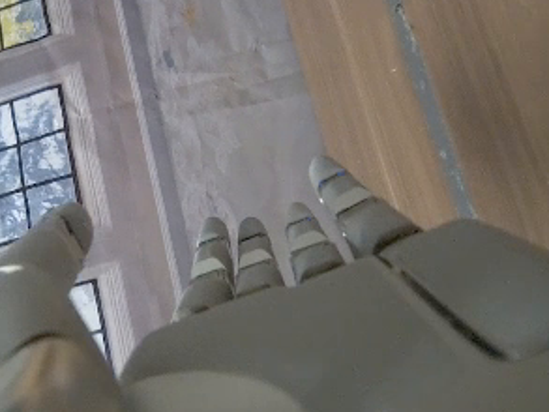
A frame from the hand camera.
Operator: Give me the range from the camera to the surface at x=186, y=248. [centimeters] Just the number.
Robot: 48
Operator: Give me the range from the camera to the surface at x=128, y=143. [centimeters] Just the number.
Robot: 49
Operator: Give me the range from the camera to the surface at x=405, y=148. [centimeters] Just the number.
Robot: 30
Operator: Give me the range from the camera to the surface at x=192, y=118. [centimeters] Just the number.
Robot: 50
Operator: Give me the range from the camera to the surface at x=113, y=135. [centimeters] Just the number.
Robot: 49
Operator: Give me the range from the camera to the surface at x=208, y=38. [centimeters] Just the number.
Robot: 51
